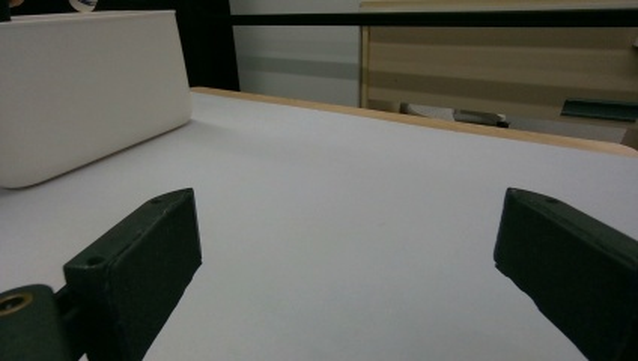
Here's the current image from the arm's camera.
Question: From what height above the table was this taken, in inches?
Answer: It's 6.1 inches up.

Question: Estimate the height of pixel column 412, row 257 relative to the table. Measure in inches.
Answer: Its height is 0.0 inches.

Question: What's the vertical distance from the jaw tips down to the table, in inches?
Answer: The drop is 3.7 inches.

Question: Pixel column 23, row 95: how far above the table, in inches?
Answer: It's 3.5 inches up.

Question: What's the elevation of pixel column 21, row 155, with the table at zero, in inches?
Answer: It's 1.5 inches up.

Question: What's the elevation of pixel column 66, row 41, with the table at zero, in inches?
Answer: It's 5.1 inches up.

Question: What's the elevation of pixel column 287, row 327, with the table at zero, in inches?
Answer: It's 0.0 inches up.

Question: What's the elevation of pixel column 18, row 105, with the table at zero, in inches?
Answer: Its height is 3.2 inches.

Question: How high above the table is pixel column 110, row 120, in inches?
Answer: It's 1.7 inches up.

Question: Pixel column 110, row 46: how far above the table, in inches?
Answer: It's 4.7 inches up.

